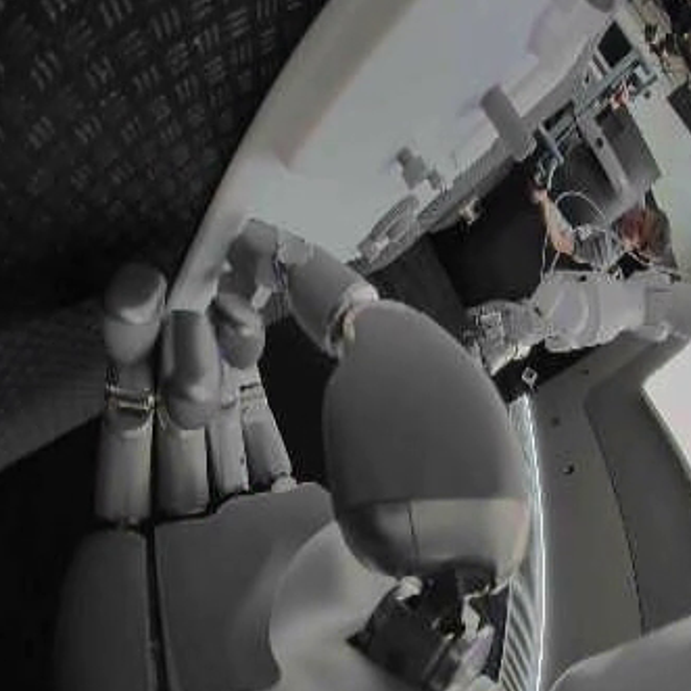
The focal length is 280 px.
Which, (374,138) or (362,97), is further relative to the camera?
(374,138)

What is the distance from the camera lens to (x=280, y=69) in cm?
6.7

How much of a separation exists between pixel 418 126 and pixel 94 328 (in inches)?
6.60

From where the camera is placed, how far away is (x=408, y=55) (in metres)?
0.06

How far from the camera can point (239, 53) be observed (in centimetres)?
5.3

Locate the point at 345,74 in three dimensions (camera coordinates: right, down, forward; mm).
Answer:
(2, -57, 61)

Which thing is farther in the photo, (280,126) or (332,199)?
(332,199)

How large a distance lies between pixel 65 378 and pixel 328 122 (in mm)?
159

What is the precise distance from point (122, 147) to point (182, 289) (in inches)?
2.94

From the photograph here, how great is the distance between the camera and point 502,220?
98.86 inches

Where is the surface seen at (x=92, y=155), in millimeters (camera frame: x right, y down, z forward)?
(-60, -37, 43)

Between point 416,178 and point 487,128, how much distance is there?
0.579 feet

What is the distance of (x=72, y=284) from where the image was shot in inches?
2.58

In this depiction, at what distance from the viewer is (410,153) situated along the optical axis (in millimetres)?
124

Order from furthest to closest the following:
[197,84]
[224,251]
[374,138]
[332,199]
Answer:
1. [332,199]
2. [224,251]
3. [374,138]
4. [197,84]

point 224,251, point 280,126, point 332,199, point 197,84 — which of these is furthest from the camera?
point 332,199

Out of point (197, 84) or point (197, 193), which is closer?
point (197, 84)

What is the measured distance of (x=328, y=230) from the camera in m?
0.20

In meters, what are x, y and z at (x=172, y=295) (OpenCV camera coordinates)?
(-0.084, -0.019, 0.119)

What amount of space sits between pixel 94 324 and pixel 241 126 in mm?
94

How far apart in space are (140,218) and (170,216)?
12 millimetres

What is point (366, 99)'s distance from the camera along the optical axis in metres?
0.07

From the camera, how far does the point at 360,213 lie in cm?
21.5
